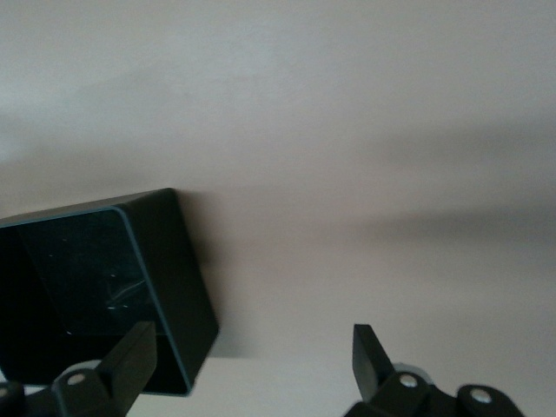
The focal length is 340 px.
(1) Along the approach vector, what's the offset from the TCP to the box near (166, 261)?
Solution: 8.3 in forward.
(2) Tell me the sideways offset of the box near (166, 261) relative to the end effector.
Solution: Something like 4.5 in left.
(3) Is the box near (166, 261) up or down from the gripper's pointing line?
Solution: Shift down.
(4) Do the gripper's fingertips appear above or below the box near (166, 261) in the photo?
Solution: The gripper's fingertips appear below the box near (166, 261) in the photo.
